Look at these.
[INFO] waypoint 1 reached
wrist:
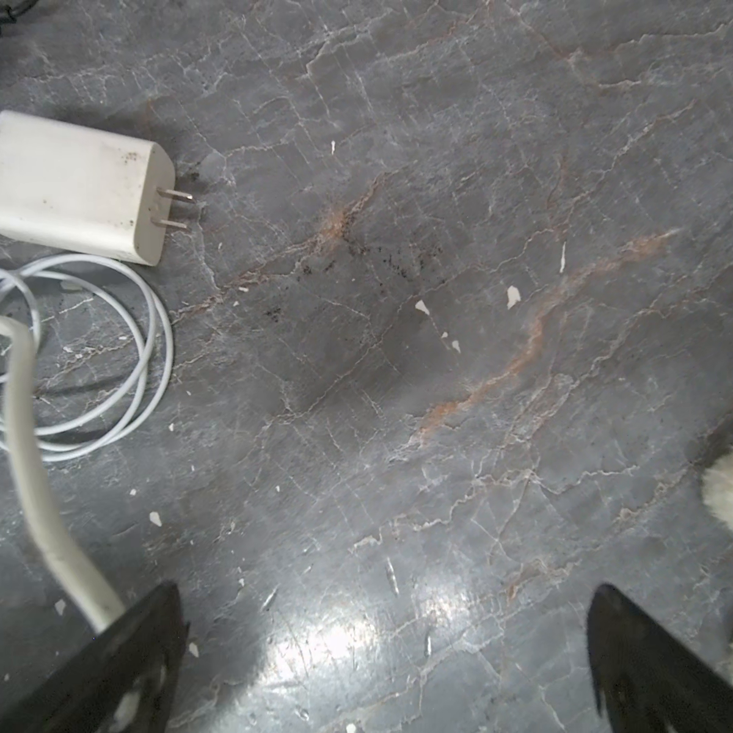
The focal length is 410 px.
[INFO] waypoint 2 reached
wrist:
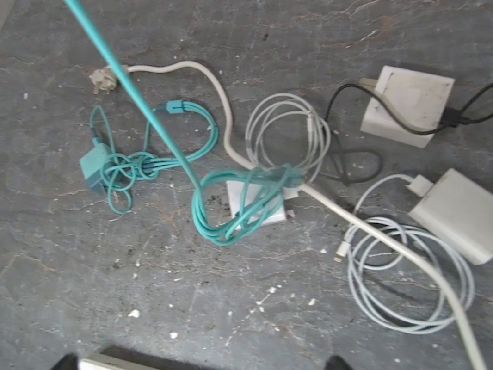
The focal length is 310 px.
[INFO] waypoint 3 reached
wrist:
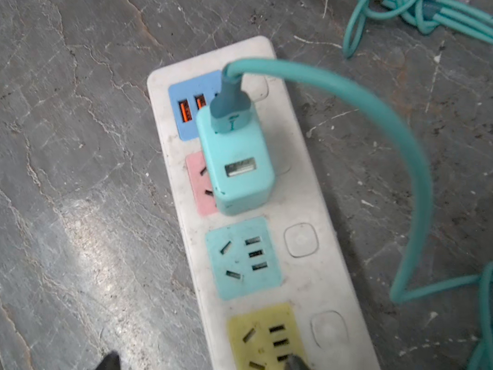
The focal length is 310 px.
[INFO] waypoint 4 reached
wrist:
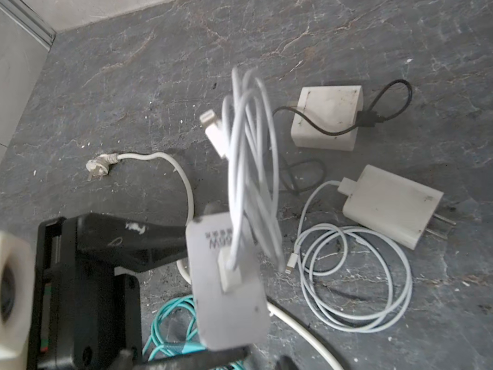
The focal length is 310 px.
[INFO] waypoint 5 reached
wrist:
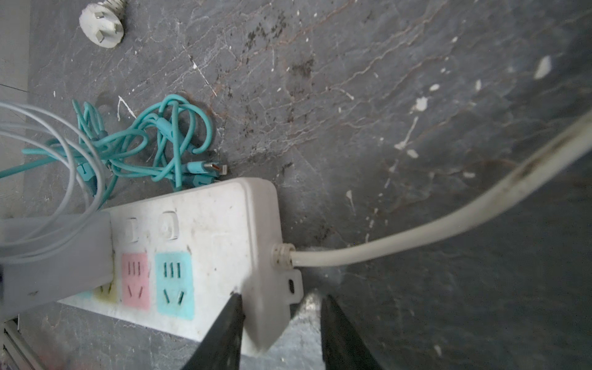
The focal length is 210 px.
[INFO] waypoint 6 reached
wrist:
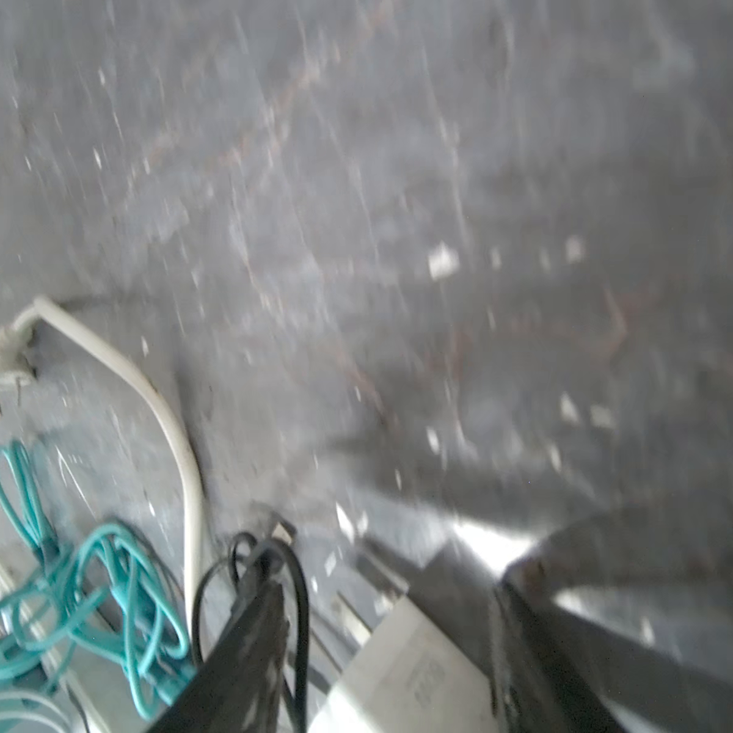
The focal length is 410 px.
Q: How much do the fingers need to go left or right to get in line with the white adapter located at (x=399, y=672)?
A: Around 0.4 cm to the right.
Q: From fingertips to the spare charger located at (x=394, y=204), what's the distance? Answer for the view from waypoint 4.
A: Around 22.4 cm, I'd say.
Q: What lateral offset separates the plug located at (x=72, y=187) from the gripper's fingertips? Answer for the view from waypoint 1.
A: Roughly 12.3 cm to the left.
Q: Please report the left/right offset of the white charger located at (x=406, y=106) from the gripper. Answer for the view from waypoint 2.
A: Approximately 18.0 cm to the right.
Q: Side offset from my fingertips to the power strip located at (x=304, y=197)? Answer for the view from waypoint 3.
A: 5.5 cm to the right, approximately.
